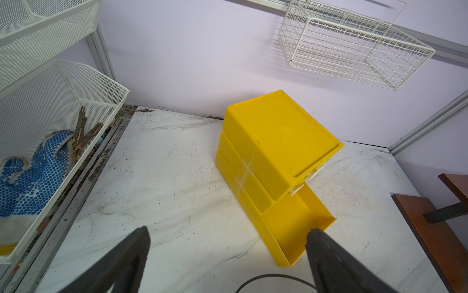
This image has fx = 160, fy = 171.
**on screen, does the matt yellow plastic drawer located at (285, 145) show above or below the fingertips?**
Above

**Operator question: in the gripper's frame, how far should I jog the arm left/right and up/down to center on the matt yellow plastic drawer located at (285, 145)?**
Right by 11.1 centimetres, down by 6.3 centimetres

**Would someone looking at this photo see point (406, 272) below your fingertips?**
Yes

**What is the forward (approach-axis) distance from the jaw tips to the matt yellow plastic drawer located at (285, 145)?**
23.0 centimetres

